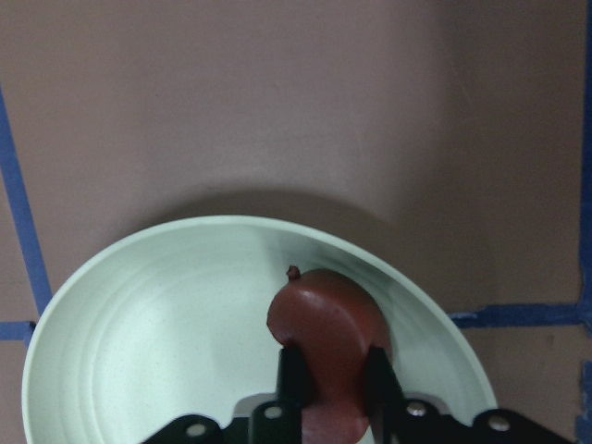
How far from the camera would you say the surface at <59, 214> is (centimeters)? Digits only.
19.1
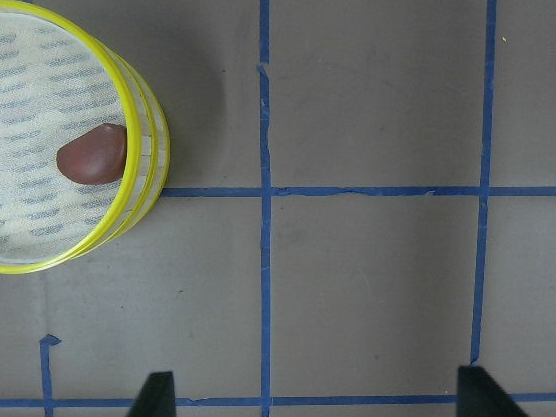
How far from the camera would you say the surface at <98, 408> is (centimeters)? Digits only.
52.2
